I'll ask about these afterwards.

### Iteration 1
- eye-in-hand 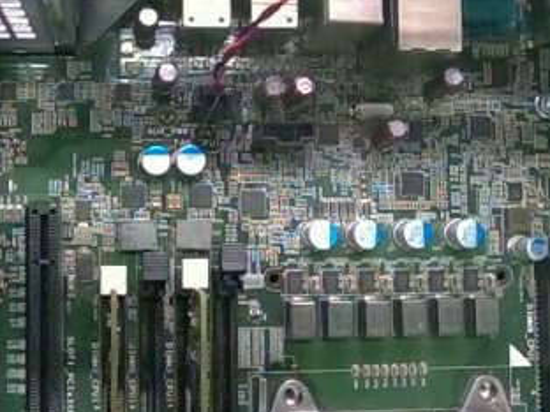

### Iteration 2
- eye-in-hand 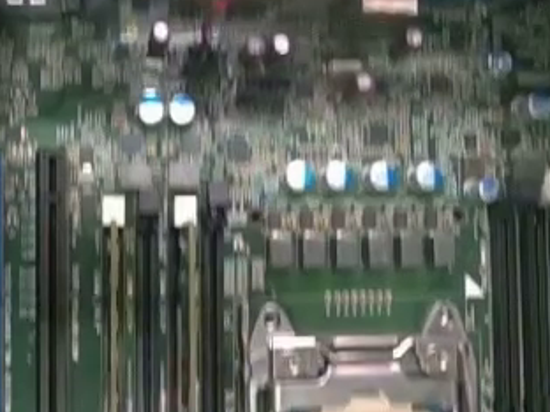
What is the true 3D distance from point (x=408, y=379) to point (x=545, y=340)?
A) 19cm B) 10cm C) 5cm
C) 5cm
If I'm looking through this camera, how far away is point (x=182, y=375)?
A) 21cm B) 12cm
A) 21cm
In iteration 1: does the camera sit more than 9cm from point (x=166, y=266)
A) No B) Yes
B) Yes
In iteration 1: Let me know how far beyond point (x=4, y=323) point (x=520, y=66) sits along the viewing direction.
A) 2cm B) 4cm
B) 4cm
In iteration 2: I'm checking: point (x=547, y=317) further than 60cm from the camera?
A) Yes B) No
B) No
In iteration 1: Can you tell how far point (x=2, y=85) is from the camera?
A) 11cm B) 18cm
B) 18cm
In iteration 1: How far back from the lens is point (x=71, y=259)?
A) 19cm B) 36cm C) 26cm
A) 19cm
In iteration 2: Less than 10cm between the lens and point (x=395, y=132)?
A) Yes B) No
B) No
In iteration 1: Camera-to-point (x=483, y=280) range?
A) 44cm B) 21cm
B) 21cm
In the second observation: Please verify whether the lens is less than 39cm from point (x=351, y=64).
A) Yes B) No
A) Yes
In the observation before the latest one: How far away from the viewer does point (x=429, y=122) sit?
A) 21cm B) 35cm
A) 21cm
